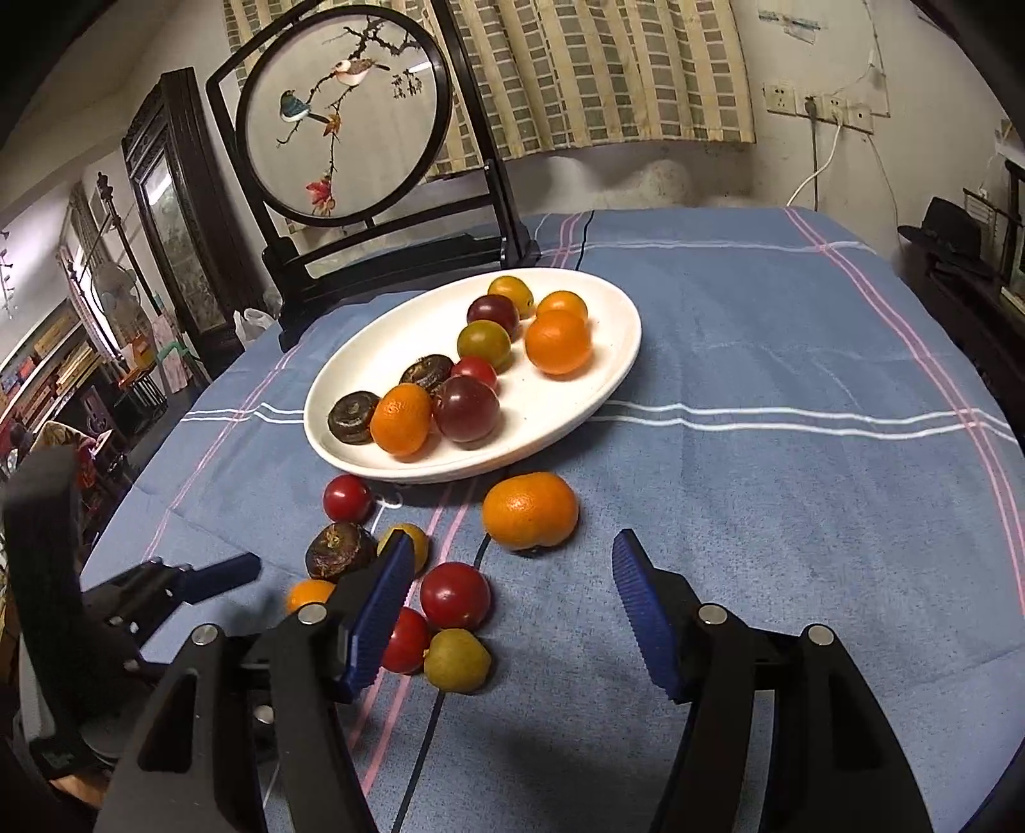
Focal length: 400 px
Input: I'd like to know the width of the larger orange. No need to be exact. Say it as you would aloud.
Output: four centimetres
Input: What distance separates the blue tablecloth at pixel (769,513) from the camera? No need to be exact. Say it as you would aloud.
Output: sixteen centimetres
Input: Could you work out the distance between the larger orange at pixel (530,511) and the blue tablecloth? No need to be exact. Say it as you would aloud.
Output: eleven centimetres
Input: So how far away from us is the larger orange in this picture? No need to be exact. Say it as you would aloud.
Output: sixteen centimetres
